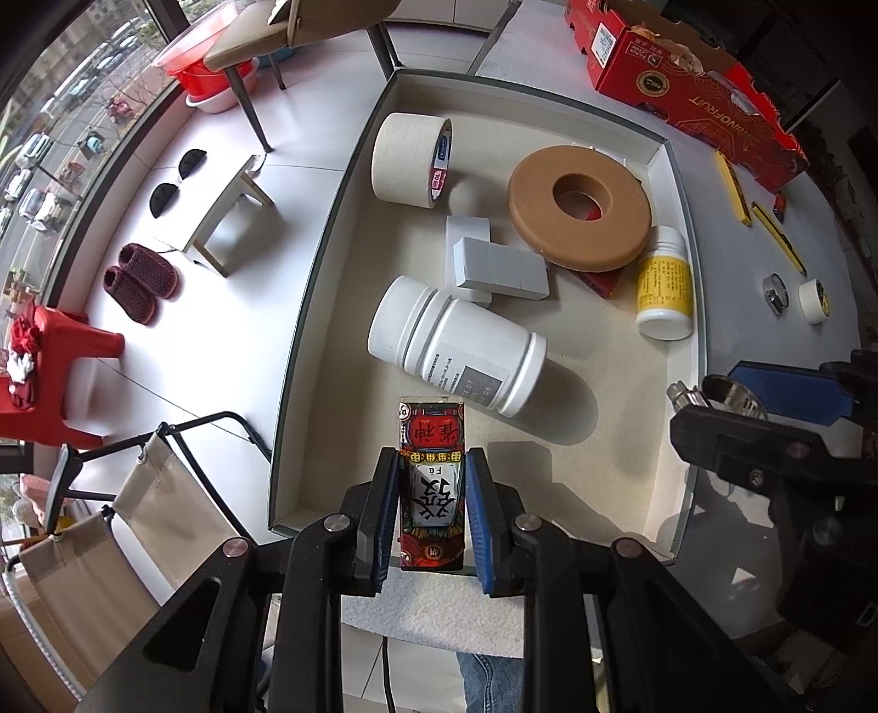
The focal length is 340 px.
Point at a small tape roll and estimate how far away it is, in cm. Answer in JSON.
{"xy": [412, 145], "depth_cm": 12.4}
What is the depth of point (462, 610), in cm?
14.4
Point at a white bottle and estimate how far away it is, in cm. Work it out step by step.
Position in the image: (446, 340)
Endpoints: (377, 310), (535, 381)
Apparent size = √((535 − 377)² + (381 − 310)²) = 173 px
True size ≈ 6.5 cm
Distance from the camera = focal length × true size ÷ apparent size = 340 × 6.5 ÷ 173 = 12.8 cm
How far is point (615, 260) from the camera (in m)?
0.14
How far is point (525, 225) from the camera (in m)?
0.15
